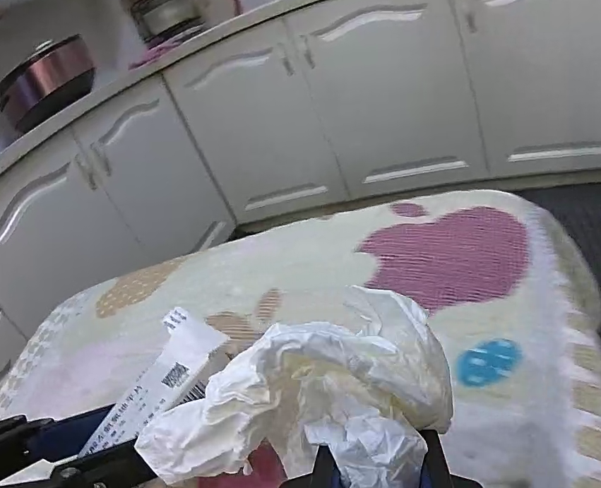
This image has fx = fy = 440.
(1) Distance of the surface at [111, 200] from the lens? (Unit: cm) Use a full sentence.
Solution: The picture puts the surface at [111, 200] at a depth of 112.4 cm.
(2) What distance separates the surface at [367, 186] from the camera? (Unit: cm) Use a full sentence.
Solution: The surface at [367, 186] is at a depth of 142.2 cm.
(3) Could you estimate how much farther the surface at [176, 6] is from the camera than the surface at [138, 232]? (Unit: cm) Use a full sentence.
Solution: The additional distance from the camera to the surface at [176, 6], beyond the surface at [138, 232], is 40.5 cm.
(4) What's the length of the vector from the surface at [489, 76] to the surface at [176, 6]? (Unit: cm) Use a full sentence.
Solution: The estimated distance from the surface at [176, 6] to the surface at [489, 76] is 128.3 cm.
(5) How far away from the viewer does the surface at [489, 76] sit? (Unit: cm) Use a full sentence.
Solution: The range from the camera to the surface at [489, 76] is 109.0 cm.
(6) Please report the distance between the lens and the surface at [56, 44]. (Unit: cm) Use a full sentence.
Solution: In this image, the depth of the surface at [56, 44] is roughly 105.5 cm.
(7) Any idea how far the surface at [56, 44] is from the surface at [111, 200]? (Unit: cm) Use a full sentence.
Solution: The surface at [111, 200] lies at a distance from the surface at [56, 44] of about 53.7 cm.
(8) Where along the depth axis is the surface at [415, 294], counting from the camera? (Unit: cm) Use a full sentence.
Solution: The z-distance from the camera to the surface at [415, 294] is 26.8 cm.
